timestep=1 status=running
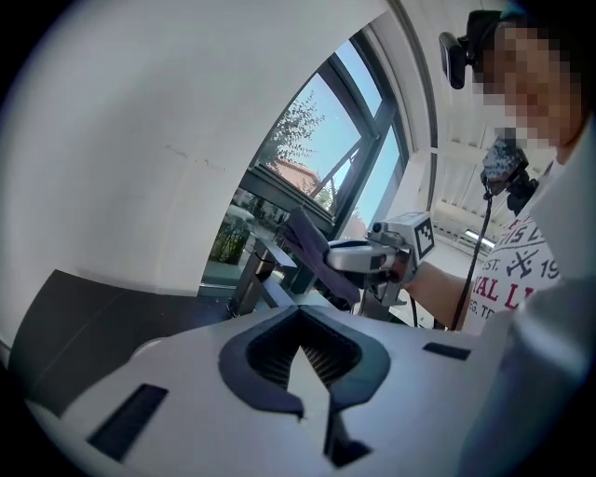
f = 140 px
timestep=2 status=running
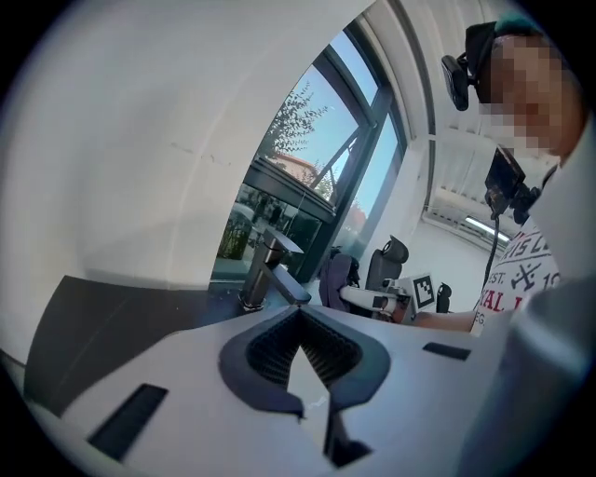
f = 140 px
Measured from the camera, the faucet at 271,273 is 25.6cm away.
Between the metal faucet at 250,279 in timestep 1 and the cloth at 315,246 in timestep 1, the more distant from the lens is the metal faucet.
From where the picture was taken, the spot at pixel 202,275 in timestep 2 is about 28.8cm away.
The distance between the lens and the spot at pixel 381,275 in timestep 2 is 91.6cm.
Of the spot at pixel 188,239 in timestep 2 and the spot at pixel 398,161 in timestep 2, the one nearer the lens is the spot at pixel 188,239 in timestep 2.
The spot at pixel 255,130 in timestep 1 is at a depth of 23.4cm.
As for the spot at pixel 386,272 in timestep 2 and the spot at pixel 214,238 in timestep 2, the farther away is the spot at pixel 386,272 in timestep 2.
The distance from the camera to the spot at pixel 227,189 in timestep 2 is 25.8cm.
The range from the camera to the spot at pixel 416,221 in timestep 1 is 16.8cm.
